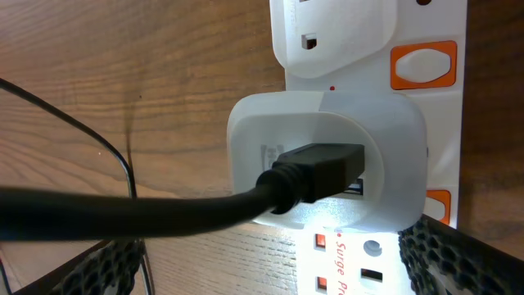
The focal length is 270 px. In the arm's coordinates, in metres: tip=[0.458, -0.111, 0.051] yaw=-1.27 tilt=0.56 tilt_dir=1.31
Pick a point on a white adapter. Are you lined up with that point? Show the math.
White adapter: pixel (281, 121)
Spot straight below the gripper: (310, 195)
Offset right in the picture ≈ 0.008 m (measured in the arm's xy plane; from this camera angle, the point appears left of the landing spot)
Offset up in the picture ≈ 0.044 m
Picture right, in the arm's axes = (cos(yaw), sin(yaw)) = (cos(-1.27), sin(-1.27)) = (0.296, -0.955)
Picture up, in the arm's axes = (-sin(yaw), cos(yaw)) = (0.955, 0.296)
Move = offset right · picture right + offset up · picture up = 0.008 · (0.296, -0.955) + 0.044 · (0.955, 0.296) = (0.044, 0.005) m
Target = tip + move = (0.458, -0.111) + (0.044, 0.005) = (0.502, -0.106) m
Length of the move = √(0.044² + 0.005²) = 0.044 m
Lined up (within 0.02 m)? 0.044 ≥ 0.02, so no
